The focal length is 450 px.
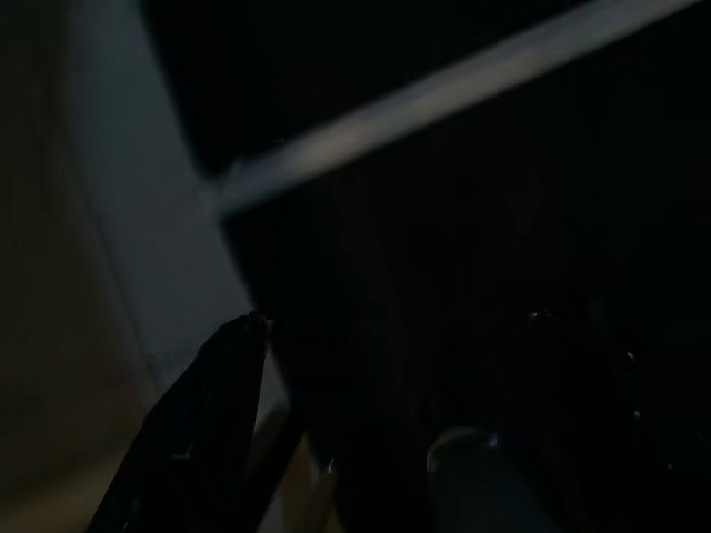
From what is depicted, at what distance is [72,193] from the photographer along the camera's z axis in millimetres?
752

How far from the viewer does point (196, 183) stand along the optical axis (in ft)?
2.305

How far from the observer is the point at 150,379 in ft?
2.310

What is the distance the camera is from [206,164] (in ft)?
2.304

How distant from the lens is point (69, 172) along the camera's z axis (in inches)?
29.90

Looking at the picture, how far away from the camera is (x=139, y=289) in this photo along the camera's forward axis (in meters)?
0.708
